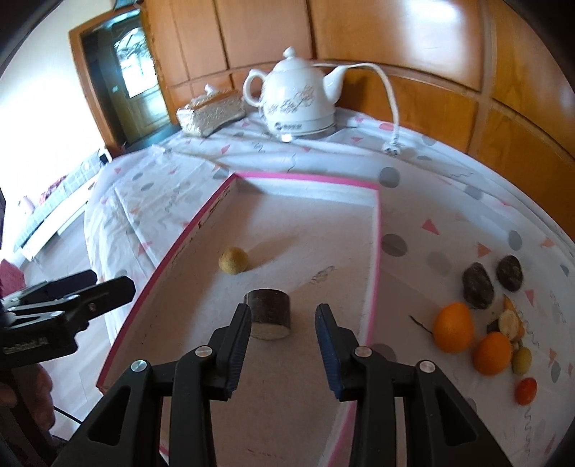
farther-by pixel (158, 192) vs the yellow ball at pixel (234, 260): 163 millimeters
the pink tray at pixel (376, 230) observed depth: 205 millimeters
depth at the brown chunk at pixel (268, 309): 142 millimeters
pixel (356, 295) camera range: 177 millimeters
camera range to pixel (138, 99): 2511 millimeters
